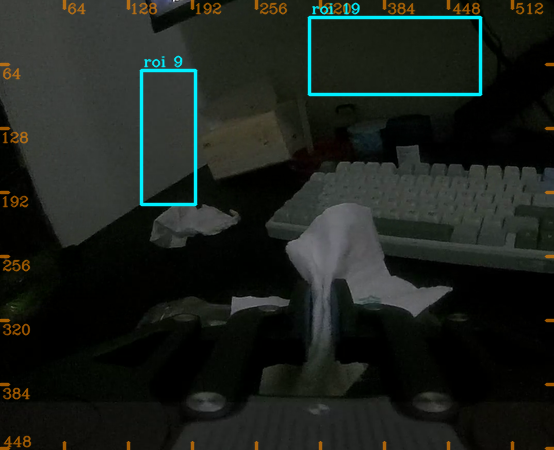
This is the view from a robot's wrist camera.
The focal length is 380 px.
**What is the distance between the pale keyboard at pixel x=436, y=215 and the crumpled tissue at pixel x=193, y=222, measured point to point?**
~10.9 inches.

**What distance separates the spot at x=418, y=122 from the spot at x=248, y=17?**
~15.0 inches.

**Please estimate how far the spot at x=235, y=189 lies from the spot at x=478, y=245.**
~14.4 inches.

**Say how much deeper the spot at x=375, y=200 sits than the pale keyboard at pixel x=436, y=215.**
~1.9 inches.

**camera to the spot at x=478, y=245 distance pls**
~10.9 inches.

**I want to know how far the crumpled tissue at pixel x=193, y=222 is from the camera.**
~18.1 inches.

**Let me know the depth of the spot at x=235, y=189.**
~22.1 inches.

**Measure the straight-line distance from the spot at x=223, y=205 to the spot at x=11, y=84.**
~38.6 inches.

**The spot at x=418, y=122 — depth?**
~17.8 inches.

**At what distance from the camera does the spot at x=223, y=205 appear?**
~20.6 inches.

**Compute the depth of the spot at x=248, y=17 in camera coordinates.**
~24.7 inches.

